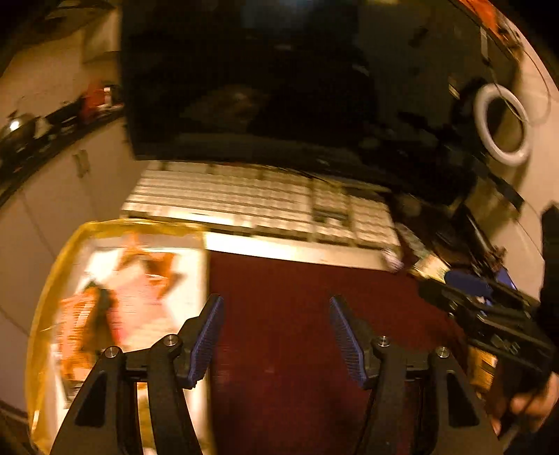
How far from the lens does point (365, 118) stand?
28.3 centimetres

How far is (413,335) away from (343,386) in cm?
11.7

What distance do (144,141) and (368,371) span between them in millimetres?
433

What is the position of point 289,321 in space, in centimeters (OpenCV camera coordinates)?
(1.4, 8.4, 21.6)

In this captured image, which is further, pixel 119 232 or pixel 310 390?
pixel 119 232

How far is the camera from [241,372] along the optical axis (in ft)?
0.56

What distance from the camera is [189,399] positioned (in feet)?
0.44

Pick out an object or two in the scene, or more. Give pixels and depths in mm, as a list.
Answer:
- dark red mat [297, 315]: 222 mm
- snacks [139, 298]: 160 mm
- keyboard [258, 203]: 304 mm
- tabletop [279, 292]: 241 mm

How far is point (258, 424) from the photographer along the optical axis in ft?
0.44

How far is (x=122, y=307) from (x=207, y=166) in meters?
0.26

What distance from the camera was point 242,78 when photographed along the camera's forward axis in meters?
0.24

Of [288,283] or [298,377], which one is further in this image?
[288,283]

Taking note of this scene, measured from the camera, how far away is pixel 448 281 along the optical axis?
0.17 metres

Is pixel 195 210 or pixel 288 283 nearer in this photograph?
pixel 288 283

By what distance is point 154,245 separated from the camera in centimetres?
24.8

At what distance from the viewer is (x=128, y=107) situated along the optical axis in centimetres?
25.0

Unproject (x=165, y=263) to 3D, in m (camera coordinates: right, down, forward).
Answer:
(-0.122, 0.024, 0.212)

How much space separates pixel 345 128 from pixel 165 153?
316 mm
